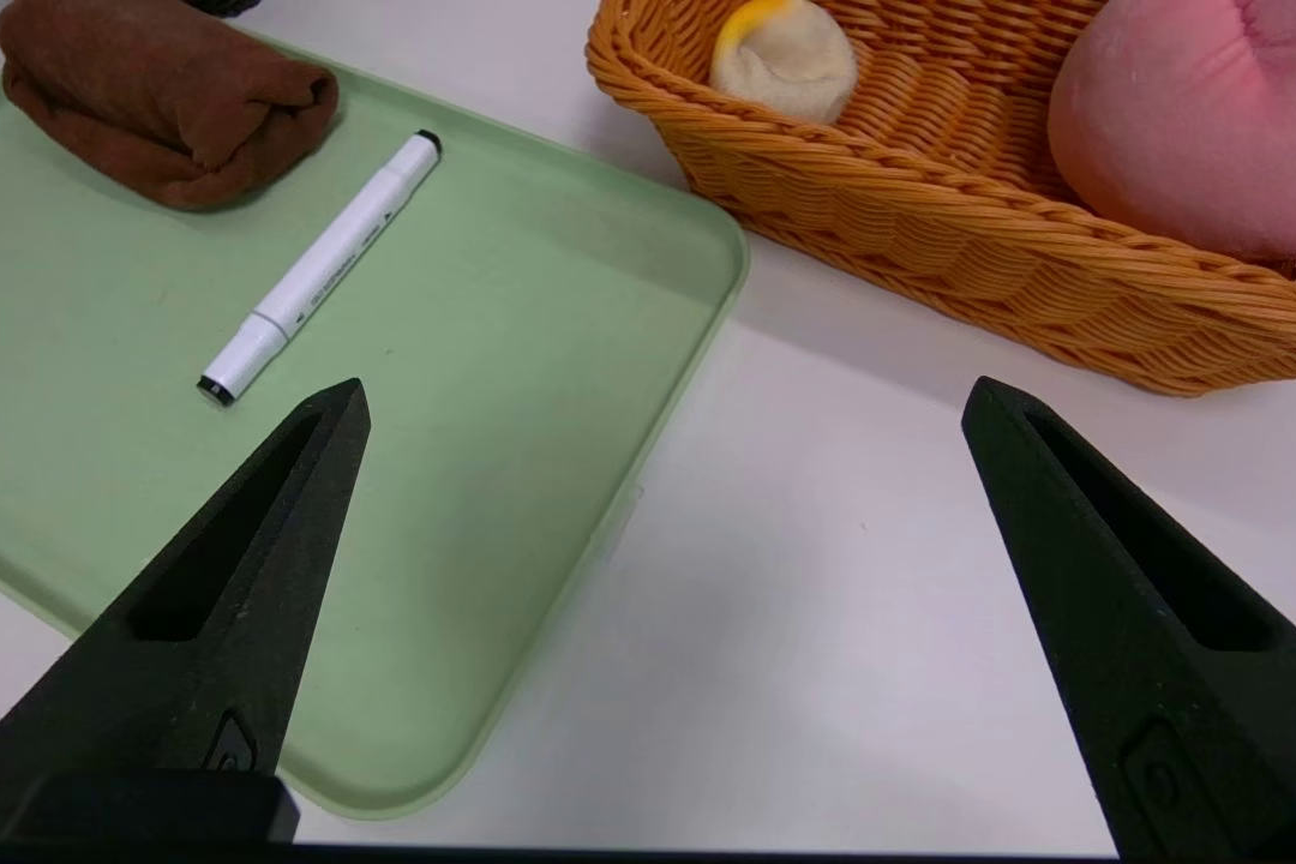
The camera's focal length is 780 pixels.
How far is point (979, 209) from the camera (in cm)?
23.4
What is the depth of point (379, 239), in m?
0.341
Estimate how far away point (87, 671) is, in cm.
6.9
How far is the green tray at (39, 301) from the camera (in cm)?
33.6
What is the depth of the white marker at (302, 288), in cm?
34.1
